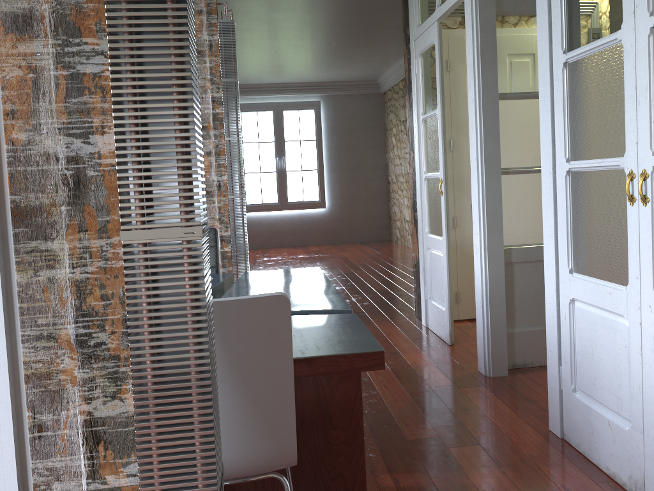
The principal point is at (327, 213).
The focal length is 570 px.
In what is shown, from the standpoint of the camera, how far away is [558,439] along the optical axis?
95.7 inches

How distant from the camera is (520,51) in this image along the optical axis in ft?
10.7

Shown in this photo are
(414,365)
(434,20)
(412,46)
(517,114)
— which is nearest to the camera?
(517,114)

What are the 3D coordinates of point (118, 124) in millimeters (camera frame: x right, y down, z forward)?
(-294, -126, 796)

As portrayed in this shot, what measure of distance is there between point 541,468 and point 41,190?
7.00 feet

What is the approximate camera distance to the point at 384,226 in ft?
35.4

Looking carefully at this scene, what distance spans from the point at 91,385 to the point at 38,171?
32 cm

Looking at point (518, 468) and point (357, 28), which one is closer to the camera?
point (518, 468)

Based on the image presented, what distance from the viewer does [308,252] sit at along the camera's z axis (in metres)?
9.50

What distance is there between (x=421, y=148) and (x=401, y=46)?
13.6 feet

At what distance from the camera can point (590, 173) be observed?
215cm

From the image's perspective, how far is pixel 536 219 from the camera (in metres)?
3.33

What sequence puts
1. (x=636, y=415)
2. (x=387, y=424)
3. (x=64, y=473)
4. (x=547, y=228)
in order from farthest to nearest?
(x=387, y=424) → (x=547, y=228) → (x=636, y=415) → (x=64, y=473)

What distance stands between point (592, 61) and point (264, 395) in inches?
67.0

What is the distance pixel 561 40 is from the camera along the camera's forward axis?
2.27m

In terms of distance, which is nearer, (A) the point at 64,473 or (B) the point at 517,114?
(A) the point at 64,473

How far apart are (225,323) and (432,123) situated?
10.2ft

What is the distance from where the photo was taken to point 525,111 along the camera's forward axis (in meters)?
3.29

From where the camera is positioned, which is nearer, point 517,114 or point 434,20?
point 517,114

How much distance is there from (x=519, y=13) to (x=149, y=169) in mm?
2963

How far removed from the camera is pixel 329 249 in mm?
9800

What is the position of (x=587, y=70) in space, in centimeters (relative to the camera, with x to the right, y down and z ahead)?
(98, -54, 213)

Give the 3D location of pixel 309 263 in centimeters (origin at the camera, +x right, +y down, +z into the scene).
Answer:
(-25, 72, 819)
